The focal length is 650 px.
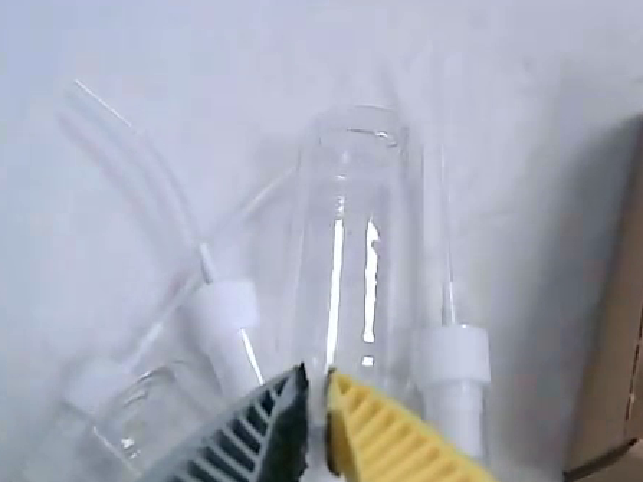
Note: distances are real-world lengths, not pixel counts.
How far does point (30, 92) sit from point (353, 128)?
133mm

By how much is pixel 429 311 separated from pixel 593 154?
0.094 meters

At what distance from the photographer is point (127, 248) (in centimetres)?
23.8

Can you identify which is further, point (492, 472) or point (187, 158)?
point (187, 158)

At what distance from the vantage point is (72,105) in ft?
0.896

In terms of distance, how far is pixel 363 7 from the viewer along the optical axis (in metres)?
0.295

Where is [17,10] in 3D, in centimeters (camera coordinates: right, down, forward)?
(-13.4, -10.1, 30.2)

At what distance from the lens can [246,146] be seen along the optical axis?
259mm

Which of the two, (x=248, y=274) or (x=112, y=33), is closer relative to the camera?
(x=248, y=274)

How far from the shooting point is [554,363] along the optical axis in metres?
0.207

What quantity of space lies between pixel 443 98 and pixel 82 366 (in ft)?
0.558

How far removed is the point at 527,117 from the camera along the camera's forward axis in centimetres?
26.0

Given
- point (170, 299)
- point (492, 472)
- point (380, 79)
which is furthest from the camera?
point (380, 79)

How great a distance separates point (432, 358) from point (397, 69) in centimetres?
13.2

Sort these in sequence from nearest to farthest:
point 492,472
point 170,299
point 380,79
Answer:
point 492,472 → point 170,299 → point 380,79

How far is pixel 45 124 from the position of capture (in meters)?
0.269

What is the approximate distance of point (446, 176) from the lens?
9.74 inches

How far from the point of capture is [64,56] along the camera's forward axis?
11.30 inches

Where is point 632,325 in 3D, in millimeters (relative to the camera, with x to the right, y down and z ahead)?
(87, 24, 177)

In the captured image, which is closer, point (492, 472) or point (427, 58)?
point (492, 472)

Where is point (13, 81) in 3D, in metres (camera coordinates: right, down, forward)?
(-0.127, -0.066, 0.281)

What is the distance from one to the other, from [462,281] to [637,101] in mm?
112

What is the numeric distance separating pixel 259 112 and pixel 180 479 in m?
0.194
